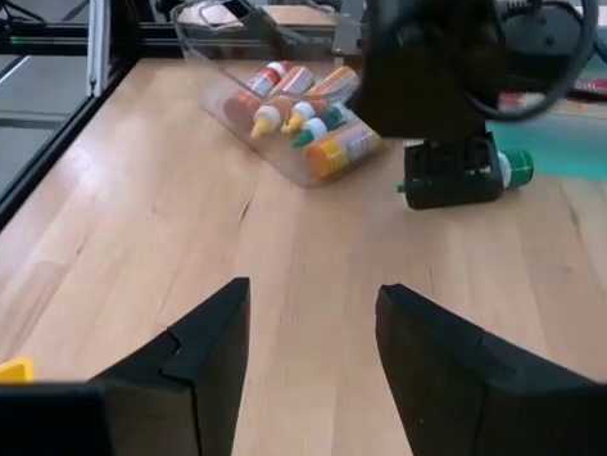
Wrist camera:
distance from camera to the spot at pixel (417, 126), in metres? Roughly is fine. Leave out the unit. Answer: 0.20
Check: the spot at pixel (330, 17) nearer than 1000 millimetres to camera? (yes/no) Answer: yes
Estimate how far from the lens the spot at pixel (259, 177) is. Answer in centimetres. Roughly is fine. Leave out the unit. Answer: 42
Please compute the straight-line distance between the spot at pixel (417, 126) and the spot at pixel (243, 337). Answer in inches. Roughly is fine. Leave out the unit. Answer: 6
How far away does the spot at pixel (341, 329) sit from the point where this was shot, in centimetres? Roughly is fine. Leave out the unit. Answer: 31
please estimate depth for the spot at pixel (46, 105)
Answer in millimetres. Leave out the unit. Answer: 2067
